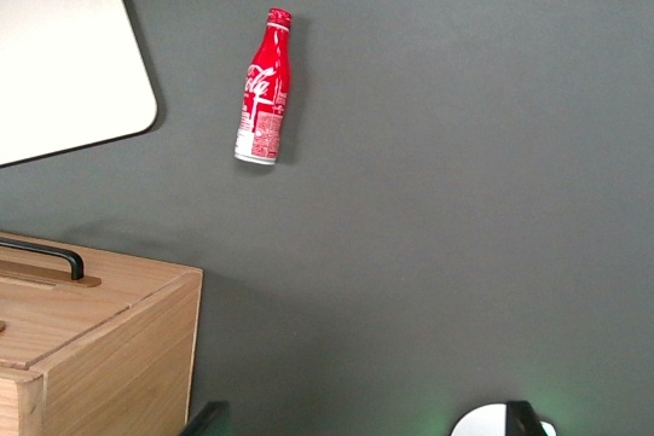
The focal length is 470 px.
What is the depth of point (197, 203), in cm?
64.1
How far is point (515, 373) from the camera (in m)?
0.706
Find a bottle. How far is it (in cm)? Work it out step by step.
Location: (267, 86)
Endpoints: (254, 162), (280, 8)
Span in pixels = sqrt((280 - 254)^2 + (162 - 8)^2) = 156 px
Actual span: about 18.9 cm
Distance = focal length * actual span / span in pixels = 470 * 18.9 / 156 = 56.9 cm
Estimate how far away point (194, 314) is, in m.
0.646
